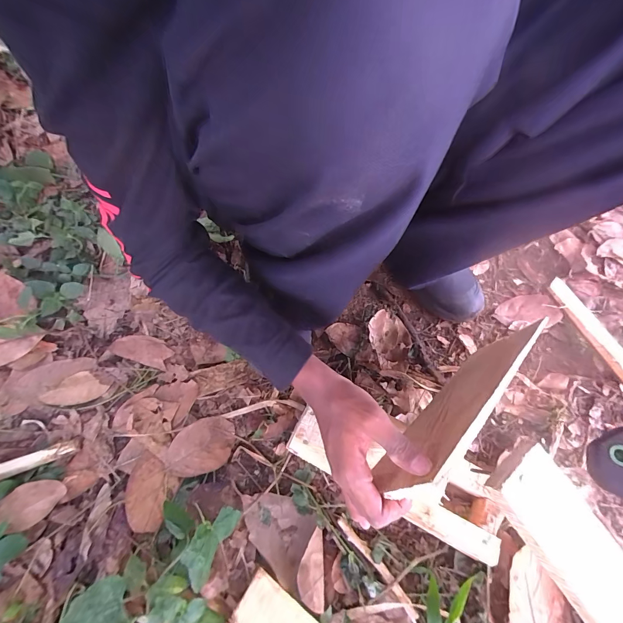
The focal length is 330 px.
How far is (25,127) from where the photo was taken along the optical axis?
600 millimetres

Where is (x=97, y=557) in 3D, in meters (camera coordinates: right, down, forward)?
(-0.240, 0.276, 0.368)

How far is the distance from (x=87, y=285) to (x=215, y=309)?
1.053 feet

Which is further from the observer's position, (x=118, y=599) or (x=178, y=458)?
(x=178, y=458)

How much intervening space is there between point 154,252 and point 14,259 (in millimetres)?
398

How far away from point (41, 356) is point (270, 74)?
1.750ft

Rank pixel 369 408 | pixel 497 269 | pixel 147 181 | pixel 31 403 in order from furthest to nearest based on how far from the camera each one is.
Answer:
pixel 497 269 → pixel 31 403 → pixel 369 408 → pixel 147 181

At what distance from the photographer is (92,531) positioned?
37.8 cm

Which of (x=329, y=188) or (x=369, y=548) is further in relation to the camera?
(x=369, y=548)

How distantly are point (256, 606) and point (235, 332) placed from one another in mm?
295

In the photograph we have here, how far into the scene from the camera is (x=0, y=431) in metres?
0.427

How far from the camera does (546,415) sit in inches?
19.52

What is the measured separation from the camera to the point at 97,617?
11.88 inches

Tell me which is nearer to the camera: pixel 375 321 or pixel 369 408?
pixel 369 408

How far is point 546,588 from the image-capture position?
383 mm

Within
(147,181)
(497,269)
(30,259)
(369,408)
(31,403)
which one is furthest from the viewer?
(497,269)

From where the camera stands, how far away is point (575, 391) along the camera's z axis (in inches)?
20.54

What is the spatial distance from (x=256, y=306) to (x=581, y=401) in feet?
1.753

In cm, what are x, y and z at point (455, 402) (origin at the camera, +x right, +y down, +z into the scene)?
(16.0, 10.1, 36.2)

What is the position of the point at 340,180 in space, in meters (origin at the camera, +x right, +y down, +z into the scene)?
(0.012, -0.054, 0.136)

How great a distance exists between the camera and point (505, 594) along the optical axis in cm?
37.3

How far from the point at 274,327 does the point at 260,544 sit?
0.879ft

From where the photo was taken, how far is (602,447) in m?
0.196
